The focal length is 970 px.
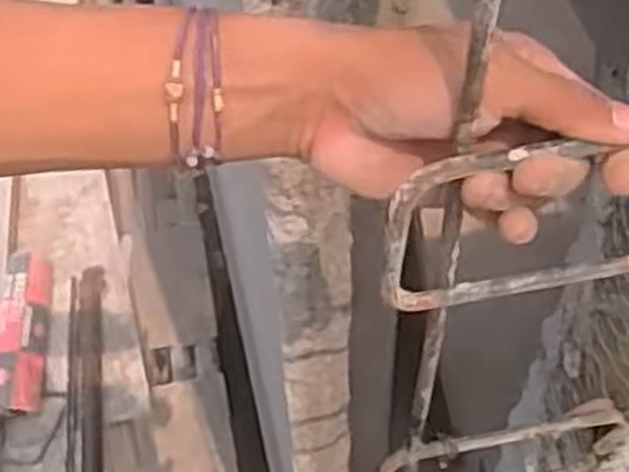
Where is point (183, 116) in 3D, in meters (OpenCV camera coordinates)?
(-0.048, -0.044, 0.363)

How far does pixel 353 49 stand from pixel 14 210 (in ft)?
5.17

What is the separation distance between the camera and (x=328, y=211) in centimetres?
90.5

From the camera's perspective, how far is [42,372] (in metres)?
1.56

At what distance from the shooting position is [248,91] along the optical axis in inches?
14.25

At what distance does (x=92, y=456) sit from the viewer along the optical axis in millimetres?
1478

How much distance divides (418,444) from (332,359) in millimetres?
602

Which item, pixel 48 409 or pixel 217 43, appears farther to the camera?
pixel 48 409

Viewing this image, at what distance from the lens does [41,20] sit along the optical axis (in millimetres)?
350

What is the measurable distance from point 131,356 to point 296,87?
127.8 cm

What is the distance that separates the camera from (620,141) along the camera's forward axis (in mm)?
347

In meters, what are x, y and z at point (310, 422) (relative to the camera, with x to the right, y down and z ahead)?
(-0.005, 0.229, 1.192)

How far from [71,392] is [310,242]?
0.79 m

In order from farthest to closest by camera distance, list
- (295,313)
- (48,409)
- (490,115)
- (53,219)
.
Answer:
(53,219), (48,409), (295,313), (490,115)

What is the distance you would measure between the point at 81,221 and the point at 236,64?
1494 mm

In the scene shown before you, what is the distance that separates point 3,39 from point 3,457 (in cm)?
124.8

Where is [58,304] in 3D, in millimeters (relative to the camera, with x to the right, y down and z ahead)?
(-420, 114, 1635)

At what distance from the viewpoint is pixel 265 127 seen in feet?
1.22

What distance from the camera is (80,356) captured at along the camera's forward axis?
5.170 feet

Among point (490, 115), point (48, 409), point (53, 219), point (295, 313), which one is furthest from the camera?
point (53, 219)

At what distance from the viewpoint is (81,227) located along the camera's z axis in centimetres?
178.9

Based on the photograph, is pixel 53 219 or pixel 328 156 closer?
pixel 328 156

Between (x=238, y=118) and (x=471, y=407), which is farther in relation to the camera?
(x=471, y=407)
